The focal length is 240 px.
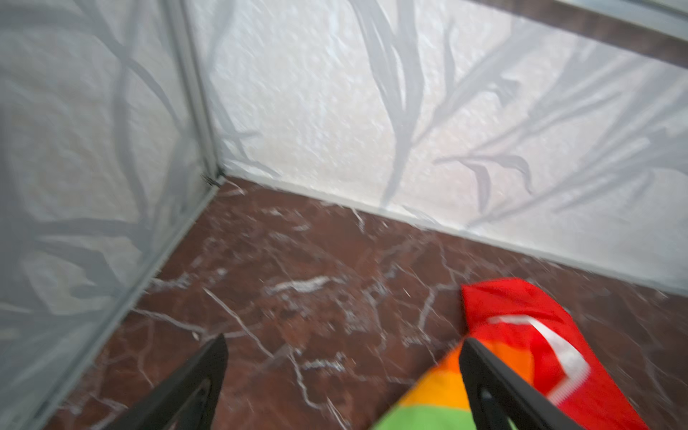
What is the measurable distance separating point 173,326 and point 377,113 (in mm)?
430

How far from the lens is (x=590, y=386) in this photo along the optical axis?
37.6 cm

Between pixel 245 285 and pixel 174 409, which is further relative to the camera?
pixel 245 285

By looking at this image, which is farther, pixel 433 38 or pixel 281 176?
pixel 281 176

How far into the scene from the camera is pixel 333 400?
0.306m

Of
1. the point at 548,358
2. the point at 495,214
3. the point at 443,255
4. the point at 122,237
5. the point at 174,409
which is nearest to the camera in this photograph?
the point at 174,409

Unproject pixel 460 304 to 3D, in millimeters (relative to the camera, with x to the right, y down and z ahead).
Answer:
(208, 150, 427)

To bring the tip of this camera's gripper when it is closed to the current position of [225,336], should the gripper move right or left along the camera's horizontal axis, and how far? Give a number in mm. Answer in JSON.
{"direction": "left", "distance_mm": 158}

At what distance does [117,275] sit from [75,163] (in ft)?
0.562

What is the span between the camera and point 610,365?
41.0cm

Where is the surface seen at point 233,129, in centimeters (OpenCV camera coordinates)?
(-21.8, -15.8, 48.1)

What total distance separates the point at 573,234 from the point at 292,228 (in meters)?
0.612

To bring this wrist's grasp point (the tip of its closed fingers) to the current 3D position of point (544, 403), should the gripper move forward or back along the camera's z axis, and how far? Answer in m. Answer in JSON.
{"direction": "back", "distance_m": 0.030}

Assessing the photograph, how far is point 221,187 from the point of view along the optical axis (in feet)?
1.602

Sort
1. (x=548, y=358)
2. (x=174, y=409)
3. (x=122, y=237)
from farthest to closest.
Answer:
1. (x=122, y=237)
2. (x=548, y=358)
3. (x=174, y=409)

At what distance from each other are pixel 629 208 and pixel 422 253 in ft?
1.352

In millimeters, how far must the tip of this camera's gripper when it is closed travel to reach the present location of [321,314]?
293

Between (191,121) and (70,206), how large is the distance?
227mm

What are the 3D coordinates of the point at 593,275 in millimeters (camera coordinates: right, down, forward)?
(557, 128, 534)

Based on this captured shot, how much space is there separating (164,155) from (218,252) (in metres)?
0.183

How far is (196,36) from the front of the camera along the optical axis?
0.374 m

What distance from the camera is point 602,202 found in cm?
47.3

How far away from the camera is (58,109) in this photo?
255mm

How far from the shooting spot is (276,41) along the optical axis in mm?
368

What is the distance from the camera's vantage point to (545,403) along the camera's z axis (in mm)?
64

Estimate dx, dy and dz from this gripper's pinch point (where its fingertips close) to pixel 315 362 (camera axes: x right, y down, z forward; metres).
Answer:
(-0.036, 0.138, 0.234)
